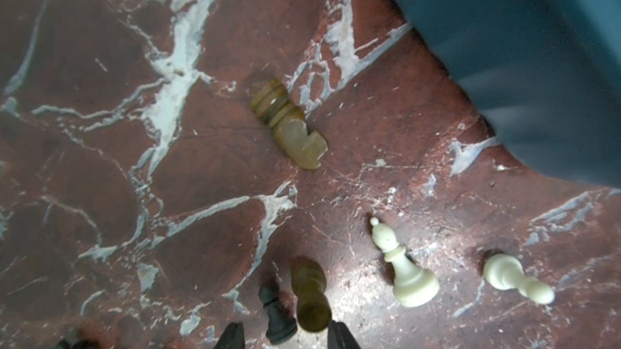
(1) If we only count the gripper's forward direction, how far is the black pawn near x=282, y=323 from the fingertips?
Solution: In the pointing direction, the distance still to close between the jaws and the black pawn near x=282, y=323 is 0.016 m.
